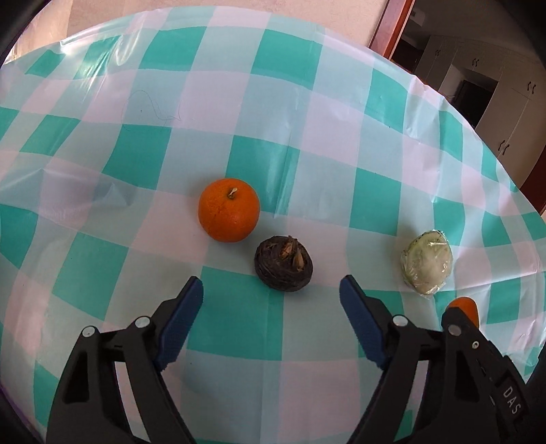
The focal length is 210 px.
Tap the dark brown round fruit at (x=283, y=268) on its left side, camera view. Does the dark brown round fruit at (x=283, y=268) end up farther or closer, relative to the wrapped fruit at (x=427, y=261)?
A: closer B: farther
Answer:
A
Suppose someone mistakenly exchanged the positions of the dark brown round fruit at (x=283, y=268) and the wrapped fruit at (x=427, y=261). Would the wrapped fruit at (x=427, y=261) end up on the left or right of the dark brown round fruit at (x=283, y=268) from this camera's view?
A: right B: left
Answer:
B
